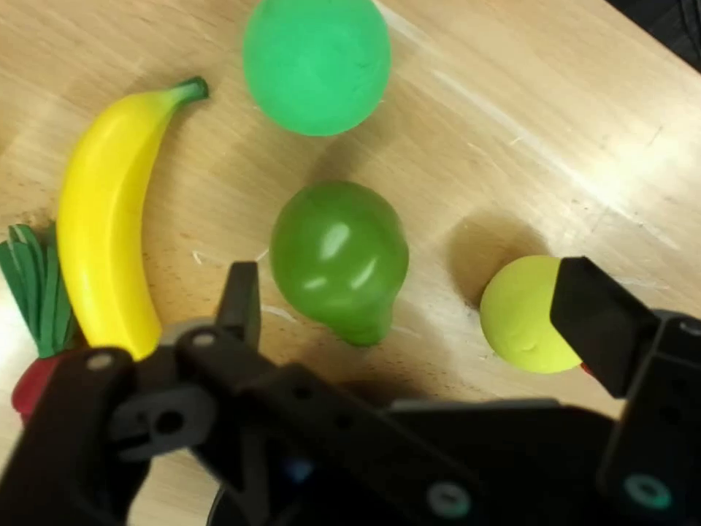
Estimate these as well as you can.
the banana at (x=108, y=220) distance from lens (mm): 232
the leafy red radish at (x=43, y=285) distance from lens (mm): 260
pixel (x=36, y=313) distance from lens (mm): 259
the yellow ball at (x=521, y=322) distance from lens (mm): 258
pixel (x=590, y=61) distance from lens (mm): 265
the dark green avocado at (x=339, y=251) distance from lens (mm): 223
